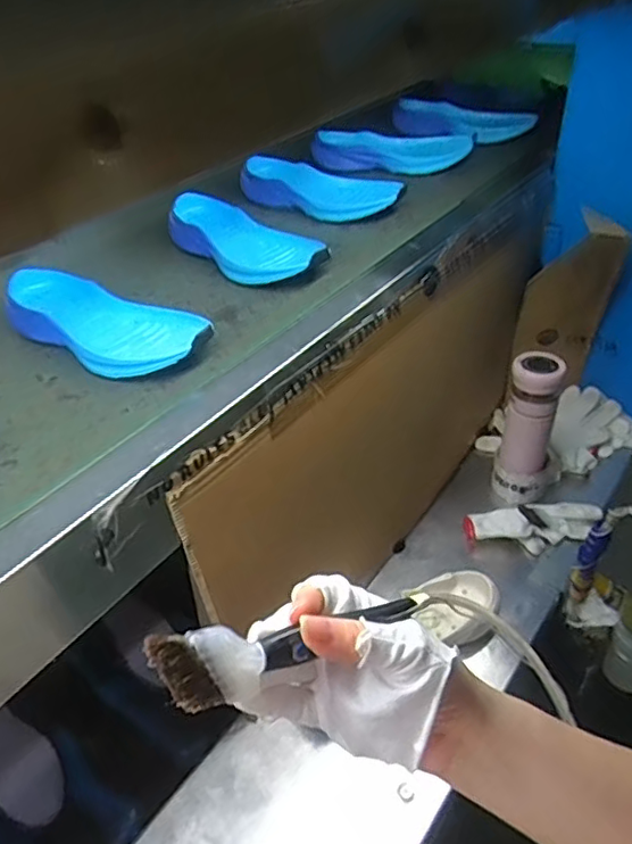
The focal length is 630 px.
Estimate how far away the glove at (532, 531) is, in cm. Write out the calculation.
Edge pixels: (463, 525), (602, 517)
Physical span ≈ 20.4 cm
Apparent span = √((602 − 463)² + (525 − 517)²) = 139 px
Distance = focal length × physical span / apparent span = 630 × 20.4 / 139 = 92.5 cm
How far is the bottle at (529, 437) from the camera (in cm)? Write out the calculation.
Edge pixels: (541, 351), (516, 505)
Physical span ≈ 23.0 cm
Apparent span = √((541 − 516)² + (505 − 351)²) = 156 px
Distance = focal length × physical span / apparent span = 630 × 23.0 / 156 = 92.9 cm
